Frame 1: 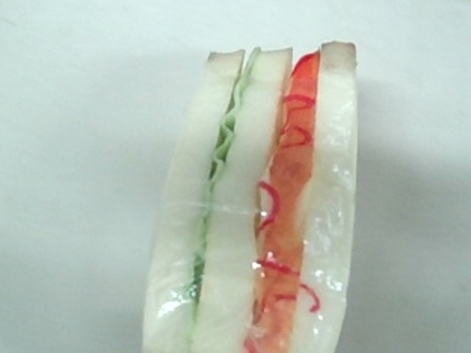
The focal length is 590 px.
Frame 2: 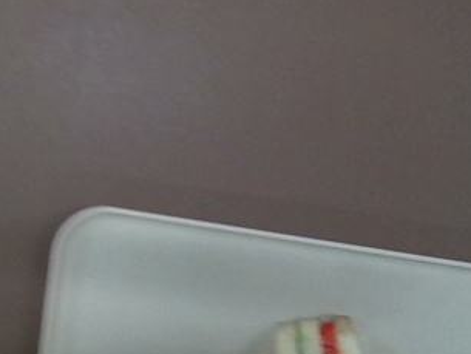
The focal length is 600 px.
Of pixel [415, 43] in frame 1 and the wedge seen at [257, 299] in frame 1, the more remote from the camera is pixel [415, 43] in frame 1.
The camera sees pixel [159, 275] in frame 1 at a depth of 13.1 cm.
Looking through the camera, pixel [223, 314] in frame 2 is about 38.5 cm away.
